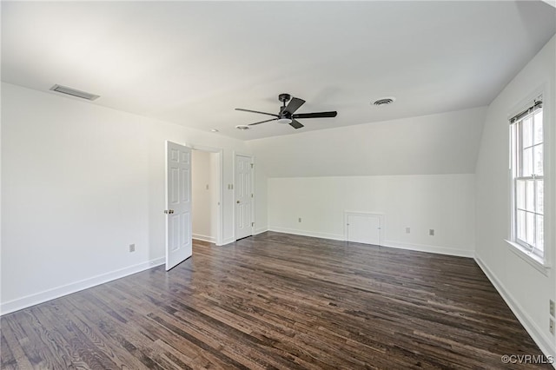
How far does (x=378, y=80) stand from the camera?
2494mm

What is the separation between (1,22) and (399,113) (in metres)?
4.30

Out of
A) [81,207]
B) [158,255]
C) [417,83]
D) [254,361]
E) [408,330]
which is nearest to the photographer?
[254,361]

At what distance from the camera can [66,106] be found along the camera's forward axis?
9.78ft

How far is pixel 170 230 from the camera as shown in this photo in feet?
12.5

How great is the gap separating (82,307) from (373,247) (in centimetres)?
487

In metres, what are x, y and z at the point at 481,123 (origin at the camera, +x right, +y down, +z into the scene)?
(3.12, -0.94, 3.57)

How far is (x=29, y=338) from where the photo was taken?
2135 mm

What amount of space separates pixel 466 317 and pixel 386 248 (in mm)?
2552

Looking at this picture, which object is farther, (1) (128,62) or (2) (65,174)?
(2) (65,174)

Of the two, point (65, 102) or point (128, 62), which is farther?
point (65, 102)

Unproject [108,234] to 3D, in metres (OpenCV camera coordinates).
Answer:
(-2.46, 0.71, 3.37)

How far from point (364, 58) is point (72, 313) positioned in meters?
3.94

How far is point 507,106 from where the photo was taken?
8.79 ft

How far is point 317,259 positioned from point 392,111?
2776mm

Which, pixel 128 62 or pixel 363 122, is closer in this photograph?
pixel 128 62

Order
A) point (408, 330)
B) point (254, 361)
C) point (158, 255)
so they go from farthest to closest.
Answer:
point (158, 255) → point (408, 330) → point (254, 361)

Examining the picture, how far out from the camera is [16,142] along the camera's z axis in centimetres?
260

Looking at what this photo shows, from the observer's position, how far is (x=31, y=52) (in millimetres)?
1956

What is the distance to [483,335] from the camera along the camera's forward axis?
2086mm

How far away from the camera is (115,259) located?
11.3 feet

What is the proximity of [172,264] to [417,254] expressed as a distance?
14.8ft

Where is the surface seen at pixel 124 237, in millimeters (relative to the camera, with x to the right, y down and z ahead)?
(-2337, 801, 3547)
